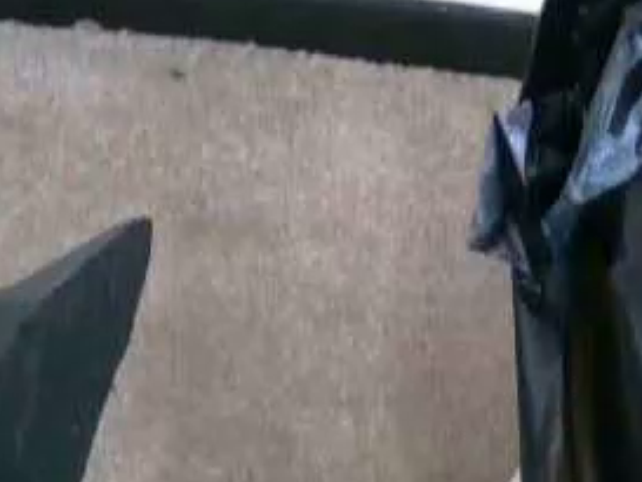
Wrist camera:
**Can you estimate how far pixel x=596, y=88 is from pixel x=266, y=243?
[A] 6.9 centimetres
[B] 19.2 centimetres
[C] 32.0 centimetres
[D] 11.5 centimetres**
C

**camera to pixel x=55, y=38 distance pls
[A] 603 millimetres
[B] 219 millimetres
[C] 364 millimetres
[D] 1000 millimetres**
A

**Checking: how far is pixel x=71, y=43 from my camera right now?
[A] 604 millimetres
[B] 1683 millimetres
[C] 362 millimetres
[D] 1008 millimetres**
A

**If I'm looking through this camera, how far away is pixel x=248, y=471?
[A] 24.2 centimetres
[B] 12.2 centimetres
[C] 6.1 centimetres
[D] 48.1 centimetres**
D

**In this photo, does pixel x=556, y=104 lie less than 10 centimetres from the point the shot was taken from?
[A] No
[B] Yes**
A

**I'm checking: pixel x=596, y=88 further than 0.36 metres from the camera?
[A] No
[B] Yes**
A

